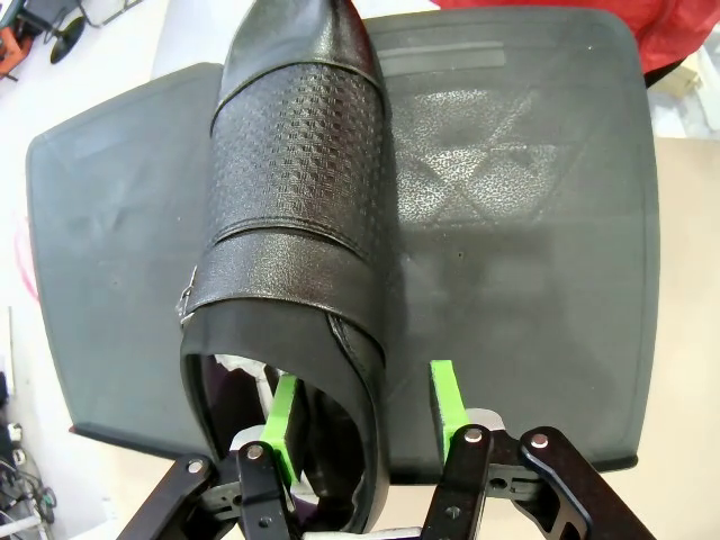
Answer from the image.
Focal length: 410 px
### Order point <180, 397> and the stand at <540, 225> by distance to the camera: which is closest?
Going with the stand at <540, 225>.

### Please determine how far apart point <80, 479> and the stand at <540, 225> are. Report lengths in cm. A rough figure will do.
Roughly 219 cm in a straight line.

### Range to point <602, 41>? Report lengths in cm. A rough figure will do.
It's 15 cm away.

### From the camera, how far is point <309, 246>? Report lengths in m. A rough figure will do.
Around 0.12 m.

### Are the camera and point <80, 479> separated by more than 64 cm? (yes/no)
yes

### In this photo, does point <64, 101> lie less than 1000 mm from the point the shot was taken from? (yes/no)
no

